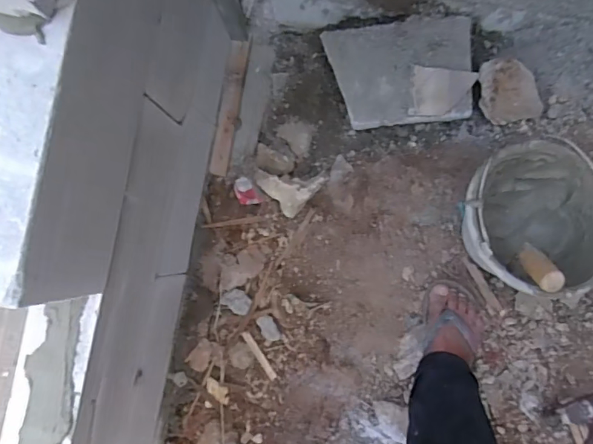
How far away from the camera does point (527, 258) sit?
652 mm

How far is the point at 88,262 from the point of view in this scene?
2.094 feet

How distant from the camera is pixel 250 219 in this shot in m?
1.09

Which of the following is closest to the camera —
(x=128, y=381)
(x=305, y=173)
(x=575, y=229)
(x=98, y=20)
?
(x=98, y=20)

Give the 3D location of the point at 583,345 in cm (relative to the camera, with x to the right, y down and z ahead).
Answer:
(51.7, 22.4, 78.7)

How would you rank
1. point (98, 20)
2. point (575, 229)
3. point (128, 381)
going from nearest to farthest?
point (98, 20) < point (575, 229) < point (128, 381)

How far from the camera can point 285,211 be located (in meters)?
1.05

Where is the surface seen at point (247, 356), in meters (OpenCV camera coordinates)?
(-0.112, 0.311, 1.067)

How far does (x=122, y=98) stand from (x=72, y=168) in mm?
138

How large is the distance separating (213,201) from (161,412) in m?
0.49

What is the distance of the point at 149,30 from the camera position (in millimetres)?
685

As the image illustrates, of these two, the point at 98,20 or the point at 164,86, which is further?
the point at 164,86

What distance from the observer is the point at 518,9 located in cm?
85.9

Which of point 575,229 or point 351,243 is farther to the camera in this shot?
point 351,243

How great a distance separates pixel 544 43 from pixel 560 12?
2.28 inches

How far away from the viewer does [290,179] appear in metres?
1.06

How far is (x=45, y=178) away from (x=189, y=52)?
432 millimetres

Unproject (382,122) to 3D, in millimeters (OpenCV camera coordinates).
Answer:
(179, -206, 956)

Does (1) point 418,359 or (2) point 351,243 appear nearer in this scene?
(1) point 418,359

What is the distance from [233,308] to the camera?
1.06m

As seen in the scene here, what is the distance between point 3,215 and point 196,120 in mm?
501

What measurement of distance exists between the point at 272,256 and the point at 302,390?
0.31 meters

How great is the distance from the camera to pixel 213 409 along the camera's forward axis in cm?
105.5
